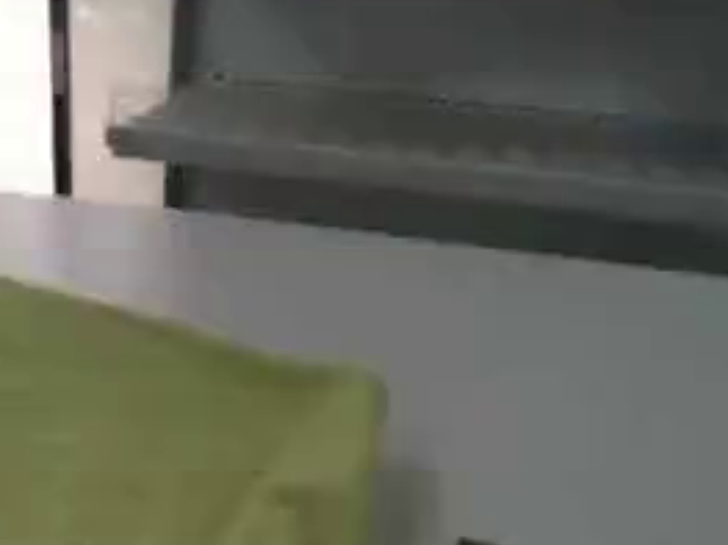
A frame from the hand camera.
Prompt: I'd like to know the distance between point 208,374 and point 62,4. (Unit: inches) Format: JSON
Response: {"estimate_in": 32.2}

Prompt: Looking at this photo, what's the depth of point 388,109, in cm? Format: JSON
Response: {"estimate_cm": 136.8}

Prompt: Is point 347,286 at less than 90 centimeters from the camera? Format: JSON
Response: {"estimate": true}

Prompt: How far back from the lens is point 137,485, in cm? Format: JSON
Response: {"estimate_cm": 27.2}

